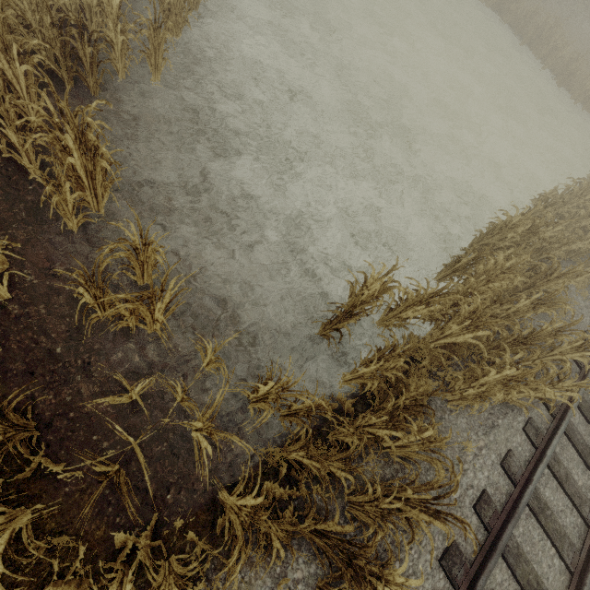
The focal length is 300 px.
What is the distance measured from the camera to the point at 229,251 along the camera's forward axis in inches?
221

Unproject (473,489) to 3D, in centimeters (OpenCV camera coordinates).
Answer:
(291, 317, 481)

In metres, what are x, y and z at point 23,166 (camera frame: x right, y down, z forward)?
(-4.29, -2.03, 4.66)

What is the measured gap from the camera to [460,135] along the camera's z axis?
12156mm

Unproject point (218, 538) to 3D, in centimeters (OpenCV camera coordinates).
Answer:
(-98, 310, 376)

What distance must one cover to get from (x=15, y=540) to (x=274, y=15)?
1356cm

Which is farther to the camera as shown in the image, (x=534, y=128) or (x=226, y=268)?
(x=534, y=128)

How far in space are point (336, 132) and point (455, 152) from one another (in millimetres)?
5754

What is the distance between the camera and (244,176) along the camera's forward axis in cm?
650

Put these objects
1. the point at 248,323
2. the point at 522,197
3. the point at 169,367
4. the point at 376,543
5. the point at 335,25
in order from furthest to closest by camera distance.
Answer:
the point at 522,197
the point at 335,25
the point at 248,323
the point at 169,367
the point at 376,543

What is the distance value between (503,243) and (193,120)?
28.2ft

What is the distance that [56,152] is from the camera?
395cm

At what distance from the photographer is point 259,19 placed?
9109 mm

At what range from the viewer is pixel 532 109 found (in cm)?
1769

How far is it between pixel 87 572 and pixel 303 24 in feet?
47.4

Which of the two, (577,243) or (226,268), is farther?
(577,243)

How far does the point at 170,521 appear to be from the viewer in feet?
12.3

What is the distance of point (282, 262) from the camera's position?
6023 mm

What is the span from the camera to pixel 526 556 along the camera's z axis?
4664mm

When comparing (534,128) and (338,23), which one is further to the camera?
(534,128)

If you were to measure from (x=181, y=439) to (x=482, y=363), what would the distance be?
5363 mm

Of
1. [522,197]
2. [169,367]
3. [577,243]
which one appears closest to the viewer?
[169,367]

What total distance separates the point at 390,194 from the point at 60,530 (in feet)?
30.6
